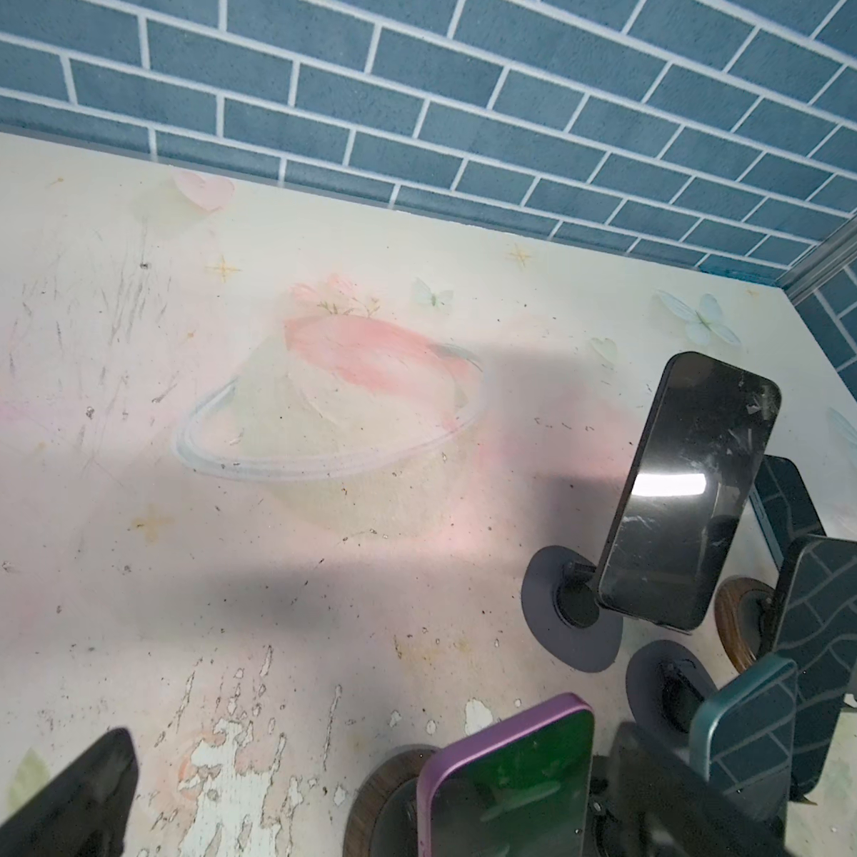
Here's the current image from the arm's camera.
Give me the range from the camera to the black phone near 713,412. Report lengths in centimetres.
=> 27.8 centimetres, roughly.
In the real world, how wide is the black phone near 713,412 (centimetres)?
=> The black phone near 713,412: about 7.1 centimetres.
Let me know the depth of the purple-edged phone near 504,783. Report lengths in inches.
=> About 6.4 inches.
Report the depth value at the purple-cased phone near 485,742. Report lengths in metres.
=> That's 0.158 metres.
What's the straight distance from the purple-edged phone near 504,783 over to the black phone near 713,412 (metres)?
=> About 0.232 metres, straight-line.
